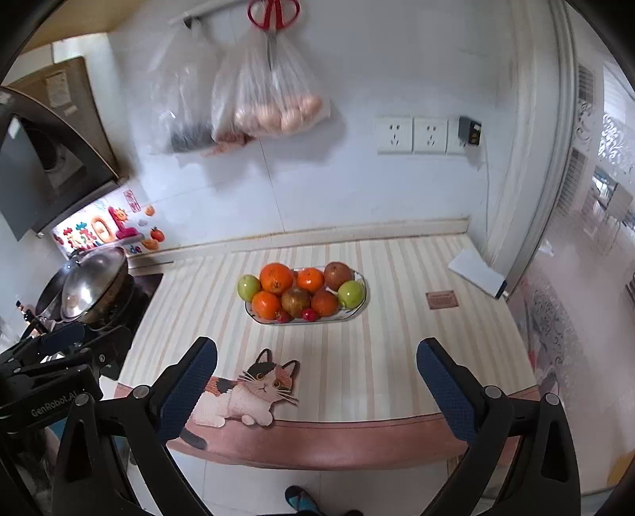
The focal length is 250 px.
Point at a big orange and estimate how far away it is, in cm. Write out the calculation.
Location: (276, 276)
Edge pixels: (260, 272), (292, 284)
Span in the image = sqrt((292 - 260)^2 + (284 - 272)^2) = 34 px
Physical span: about 7.5 cm
Distance from the camera = focal length * physical span / span in the image = 250 * 7.5 / 34 = 55.1 cm
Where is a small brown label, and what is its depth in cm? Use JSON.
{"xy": [437, 300], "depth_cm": 50.8}
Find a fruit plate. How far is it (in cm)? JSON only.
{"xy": [345, 314], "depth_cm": 51.3}
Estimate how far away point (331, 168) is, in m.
0.56
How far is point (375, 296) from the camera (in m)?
0.55
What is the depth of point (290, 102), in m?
0.38
